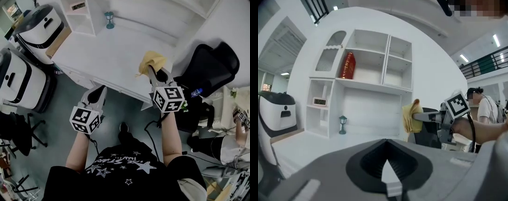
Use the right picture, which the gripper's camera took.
Which one's nearer, the red box near (348, 65) or the surface at (379, 93)?
The red box near (348, 65)
How far apart are the red box near (348, 65) and the shelf near (371, 86) in real space, point to point? Report lengths in m.
0.285 meters
Checking: how far is the shelf near (371, 86) from my camera right now? Report lengths in m.
0.632 meters
How far apart are the surface at (375, 38) and the surface at (391, 80) in real space, point to point? Report lengths in m.
0.561 meters
Depth of the surface at (391, 80) from the viewer? Report lengths in m.
0.862 meters
distance camera the surface at (424, 97)
Report lengths in m.
0.888 meters
